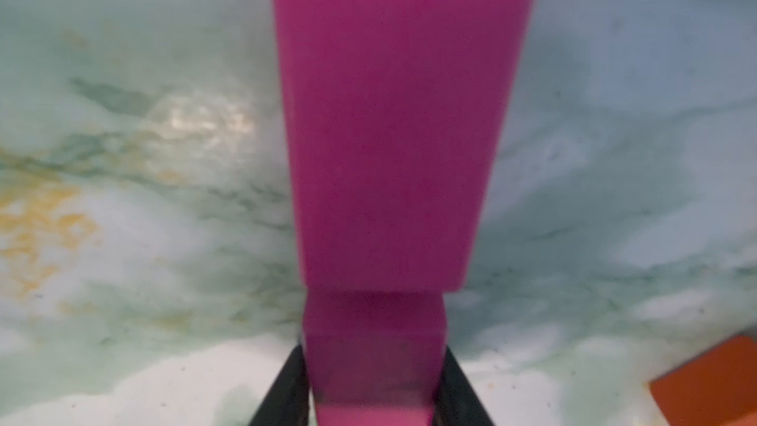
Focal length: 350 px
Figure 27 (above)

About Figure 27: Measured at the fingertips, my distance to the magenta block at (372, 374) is 0.021 meters.
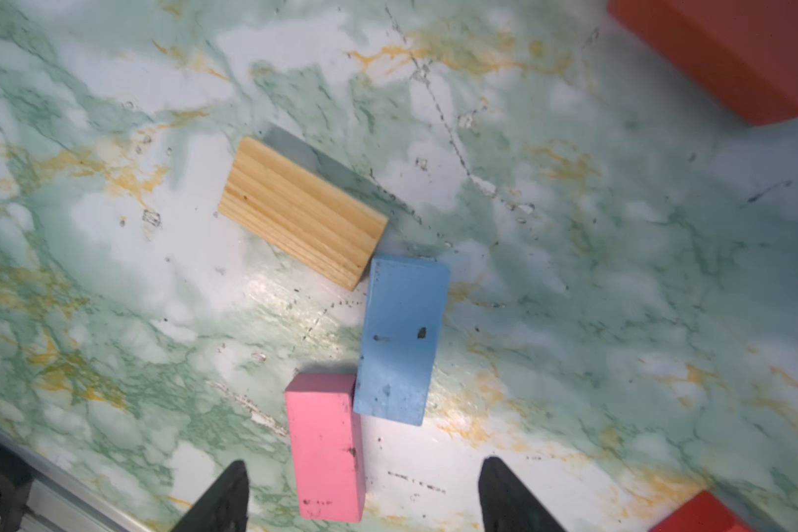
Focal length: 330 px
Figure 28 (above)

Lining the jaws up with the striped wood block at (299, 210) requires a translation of 0.022 meters left and 0.058 meters up.
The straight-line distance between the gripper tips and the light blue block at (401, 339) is 0.049 meters.
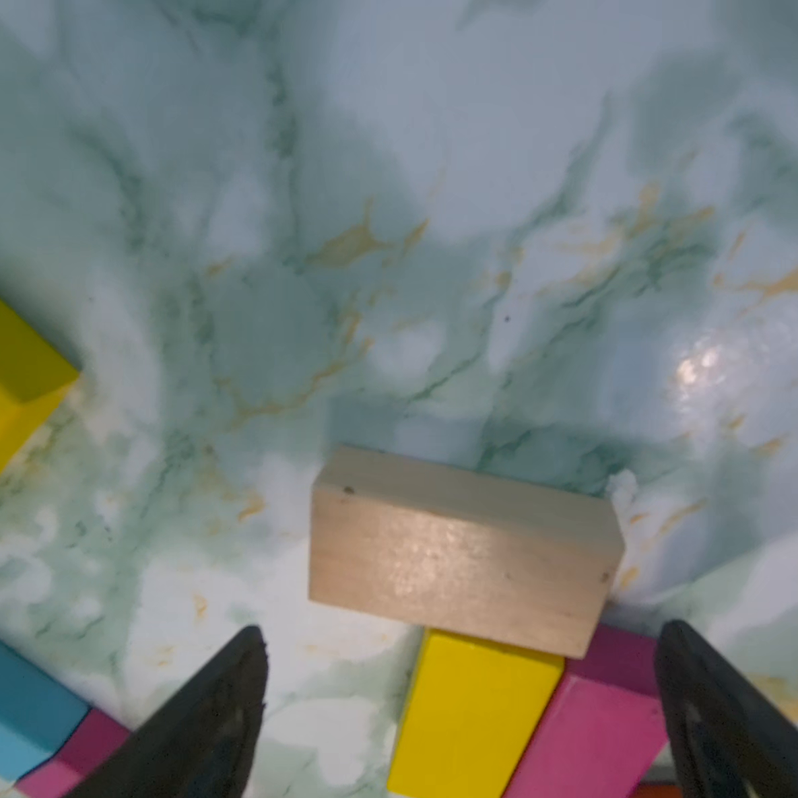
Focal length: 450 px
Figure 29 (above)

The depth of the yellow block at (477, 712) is 0.105 meters.
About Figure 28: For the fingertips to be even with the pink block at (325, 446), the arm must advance 0.036 meters.
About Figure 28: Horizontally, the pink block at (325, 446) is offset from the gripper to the left.
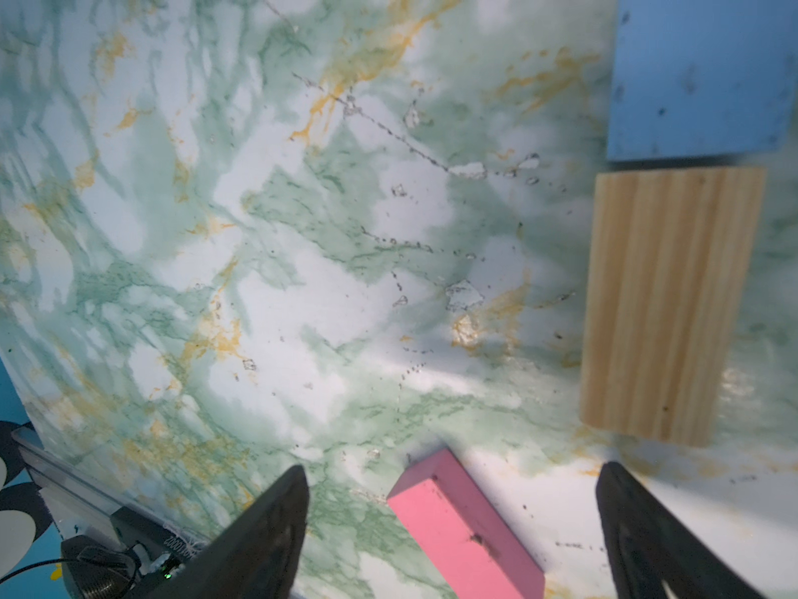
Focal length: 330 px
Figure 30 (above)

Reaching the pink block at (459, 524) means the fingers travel 0.005 meters right, 0.032 meters down and 0.008 meters forward.
